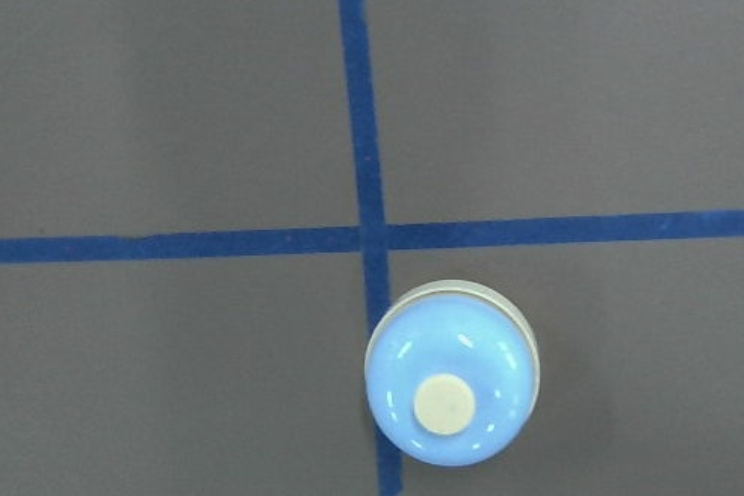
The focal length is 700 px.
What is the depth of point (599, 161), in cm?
26.1
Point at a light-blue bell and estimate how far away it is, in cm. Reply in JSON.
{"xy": [451, 353], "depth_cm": 23.7}
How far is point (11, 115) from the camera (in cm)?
27.5
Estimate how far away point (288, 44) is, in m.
0.265
